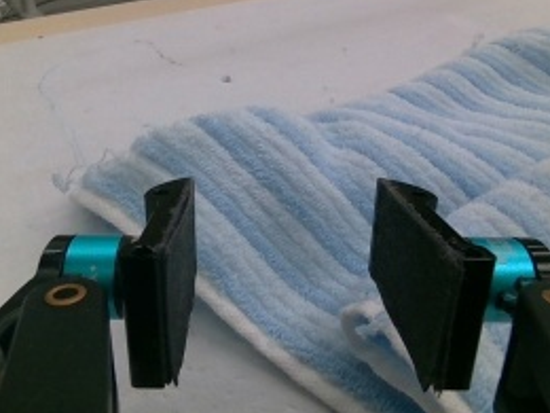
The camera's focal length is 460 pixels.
Along the viewing direction, how far away is the towel at column 386, row 153 in mm?
187

Find the depth of the spot at column 185, row 407. (Unit: mm)
129

How far away from the viewer does the spot at column 140, row 316 sit in mm?
71

Looking at this photo, what's the depth of the spot at column 288, row 136 in mm?
167

Give the depth of the spot at column 39, row 314 relative to the camera. (Unit: mm)
60

